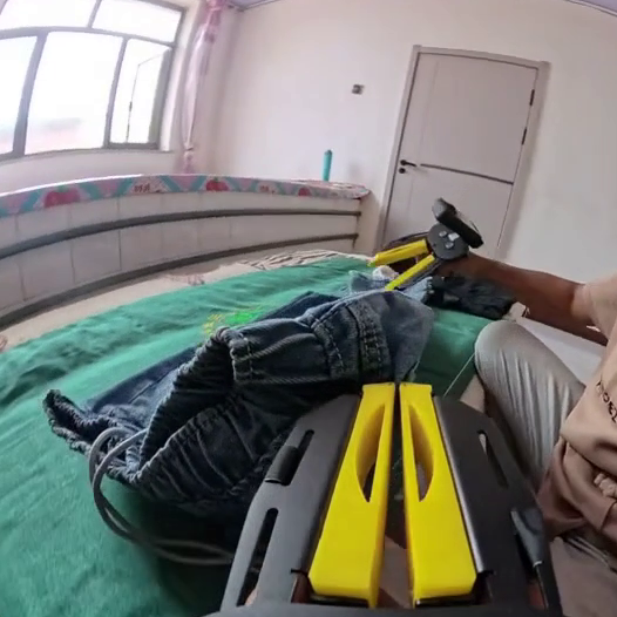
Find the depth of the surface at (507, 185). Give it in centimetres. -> 310.9
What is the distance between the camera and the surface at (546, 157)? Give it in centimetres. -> 269.5
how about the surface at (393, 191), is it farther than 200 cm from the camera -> Yes.
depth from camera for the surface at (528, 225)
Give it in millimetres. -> 2967
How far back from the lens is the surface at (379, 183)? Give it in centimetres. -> 386.9
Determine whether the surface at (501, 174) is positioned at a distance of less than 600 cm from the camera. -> Yes.
